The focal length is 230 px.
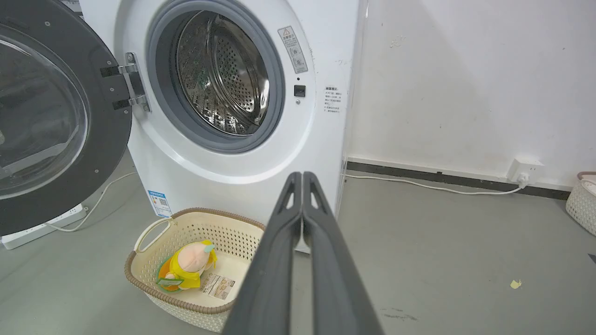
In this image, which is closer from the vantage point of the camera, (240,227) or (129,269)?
(129,269)

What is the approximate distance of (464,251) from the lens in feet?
2.257

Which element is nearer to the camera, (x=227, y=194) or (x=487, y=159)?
(x=227, y=194)

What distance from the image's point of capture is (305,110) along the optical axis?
0.459 m

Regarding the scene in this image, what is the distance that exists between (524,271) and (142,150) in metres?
1.135

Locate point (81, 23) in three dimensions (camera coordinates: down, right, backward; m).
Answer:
(-0.278, -0.423, -0.425)

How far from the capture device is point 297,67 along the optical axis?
1.392ft

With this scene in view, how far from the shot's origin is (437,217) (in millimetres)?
816

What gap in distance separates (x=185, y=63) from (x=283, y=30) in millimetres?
333

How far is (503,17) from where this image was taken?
67.1 centimetres

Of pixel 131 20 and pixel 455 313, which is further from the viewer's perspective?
pixel 455 313

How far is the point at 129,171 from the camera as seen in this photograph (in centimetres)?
110.9

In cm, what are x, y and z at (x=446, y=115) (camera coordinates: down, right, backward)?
(-18.7, 56.8, -85.9)

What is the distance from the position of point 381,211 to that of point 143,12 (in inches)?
35.04

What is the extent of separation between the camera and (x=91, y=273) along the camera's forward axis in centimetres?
62.6

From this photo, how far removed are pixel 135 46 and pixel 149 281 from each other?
0.547m

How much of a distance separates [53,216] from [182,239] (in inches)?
11.08

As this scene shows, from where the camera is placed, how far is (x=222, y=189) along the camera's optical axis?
616mm

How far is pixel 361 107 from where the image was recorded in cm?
93.7

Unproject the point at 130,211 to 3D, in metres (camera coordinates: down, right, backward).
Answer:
(0.175, -0.632, -0.854)

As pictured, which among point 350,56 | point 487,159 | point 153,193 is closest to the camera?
point 350,56

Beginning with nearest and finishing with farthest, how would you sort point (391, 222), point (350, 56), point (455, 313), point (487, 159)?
point (350, 56), point (455, 313), point (391, 222), point (487, 159)

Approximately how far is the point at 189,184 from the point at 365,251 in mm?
556
